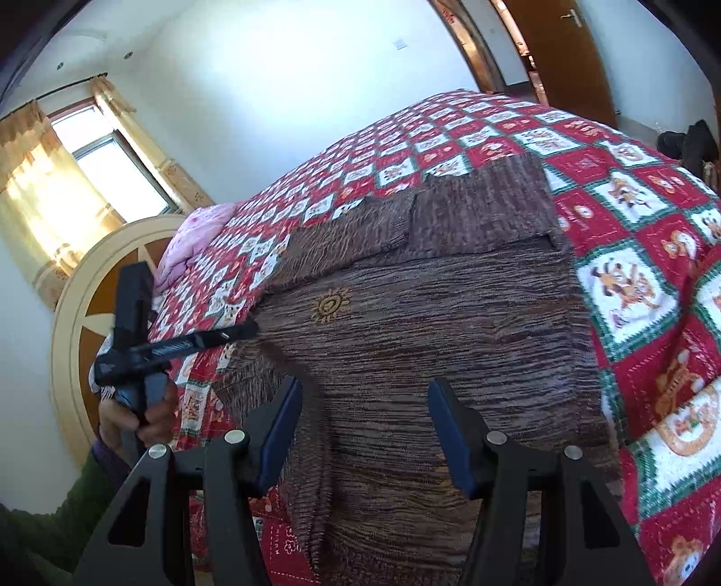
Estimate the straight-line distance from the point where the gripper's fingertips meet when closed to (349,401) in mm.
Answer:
108

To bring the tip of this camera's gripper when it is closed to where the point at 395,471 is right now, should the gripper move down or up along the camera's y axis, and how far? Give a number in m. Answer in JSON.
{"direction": "down", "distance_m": 0.079}

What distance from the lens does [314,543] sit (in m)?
0.135

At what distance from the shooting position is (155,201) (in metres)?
1.628

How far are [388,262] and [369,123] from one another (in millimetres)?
2220

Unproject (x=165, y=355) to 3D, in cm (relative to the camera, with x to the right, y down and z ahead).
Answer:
(-16.1, 3.6, 18.3)

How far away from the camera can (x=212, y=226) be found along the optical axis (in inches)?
52.97

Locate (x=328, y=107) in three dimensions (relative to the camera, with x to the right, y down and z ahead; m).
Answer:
(-0.287, -1.687, 1.840)

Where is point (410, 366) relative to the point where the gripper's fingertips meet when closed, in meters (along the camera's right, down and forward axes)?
(0.037, 0.007, 0.087)

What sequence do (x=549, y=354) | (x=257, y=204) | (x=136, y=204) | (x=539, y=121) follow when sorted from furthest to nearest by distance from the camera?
(x=136, y=204) > (x=257, y=204) > (x=539, y=121) > (x=549, y=354)

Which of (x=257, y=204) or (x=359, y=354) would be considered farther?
(x=257, y=204)

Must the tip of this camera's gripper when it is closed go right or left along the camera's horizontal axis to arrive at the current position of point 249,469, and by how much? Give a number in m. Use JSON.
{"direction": "left", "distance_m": 0.032}

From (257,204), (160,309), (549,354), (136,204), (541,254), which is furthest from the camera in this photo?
(136,204)

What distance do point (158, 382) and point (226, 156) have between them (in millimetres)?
2631

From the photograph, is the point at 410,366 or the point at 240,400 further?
the point at 240,400

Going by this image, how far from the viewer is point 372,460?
7.43 inches

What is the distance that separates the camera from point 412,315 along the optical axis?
24.4 centimetres

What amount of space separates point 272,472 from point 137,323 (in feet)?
0.707

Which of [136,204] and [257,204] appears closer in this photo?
[257,204]

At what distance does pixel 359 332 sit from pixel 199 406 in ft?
0.925

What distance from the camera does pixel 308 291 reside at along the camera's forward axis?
36.7 centimetres

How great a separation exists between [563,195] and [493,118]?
1.360 ft

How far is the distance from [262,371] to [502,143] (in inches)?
20.55

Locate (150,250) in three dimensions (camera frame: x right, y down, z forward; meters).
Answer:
(-1.359, -0.387, 1.361)

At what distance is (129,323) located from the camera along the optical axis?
181 mm

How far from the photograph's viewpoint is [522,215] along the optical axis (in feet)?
0.772

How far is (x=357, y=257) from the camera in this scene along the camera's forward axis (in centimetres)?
34.0
